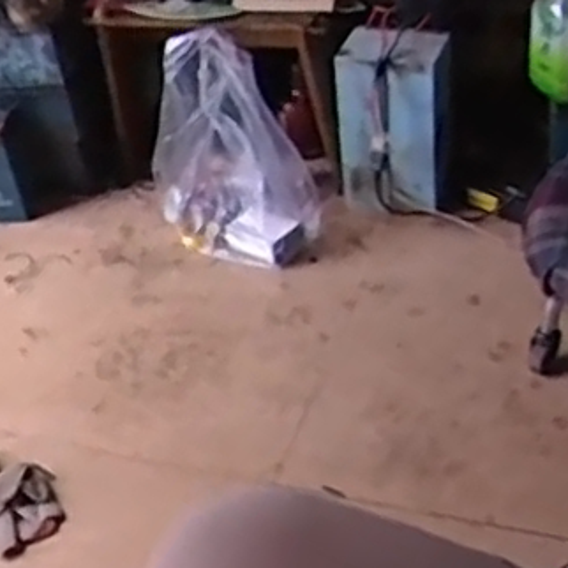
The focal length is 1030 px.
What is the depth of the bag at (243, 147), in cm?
149.9
